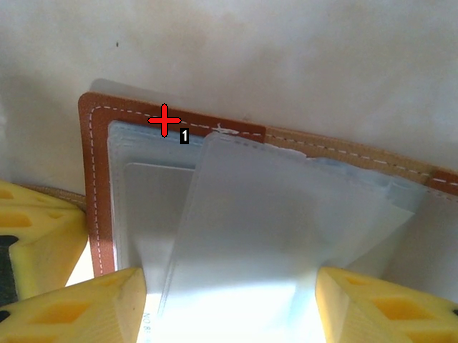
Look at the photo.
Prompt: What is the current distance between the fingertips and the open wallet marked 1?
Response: 5.6 centimetres

